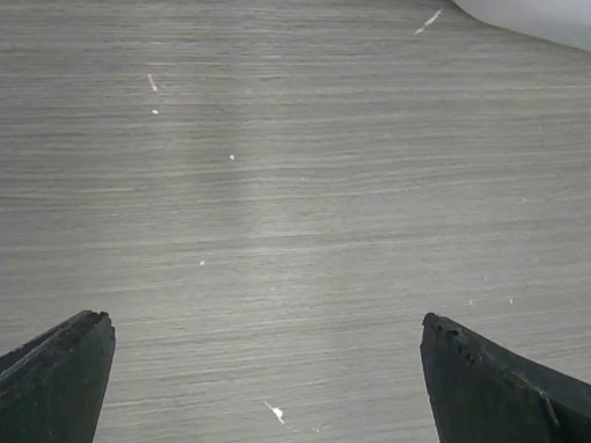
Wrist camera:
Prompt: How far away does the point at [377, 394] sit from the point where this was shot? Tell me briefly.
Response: The camera is 15.7 inches from the point at [377, 394].

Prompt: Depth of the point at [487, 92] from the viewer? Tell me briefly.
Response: The camera is 15.1 inches from the point at [487, 92].

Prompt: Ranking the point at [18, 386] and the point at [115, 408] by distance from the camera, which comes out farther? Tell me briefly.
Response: The point at [115, 408], by depth.

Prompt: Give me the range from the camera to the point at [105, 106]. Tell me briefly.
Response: 13.0 inches.

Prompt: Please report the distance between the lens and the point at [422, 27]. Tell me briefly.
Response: Close to 14.4 inches.

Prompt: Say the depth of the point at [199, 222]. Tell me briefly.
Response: Close to 13.9 inches.

